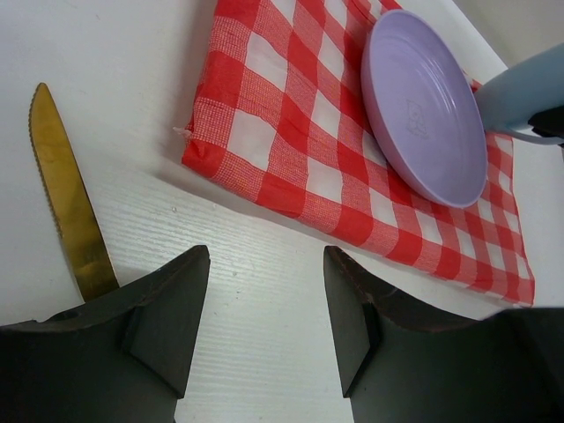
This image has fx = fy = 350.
<question>Which way is the gold metal knife seen at 66,194 from the fingertips, left or right, and how far, in inches?</question>
<answer>left 4in</answer>
<question>From where this photo was taken, how far away is the gold metal knife seen at 66,194, in inches?</question>
<answer>6in</answer>
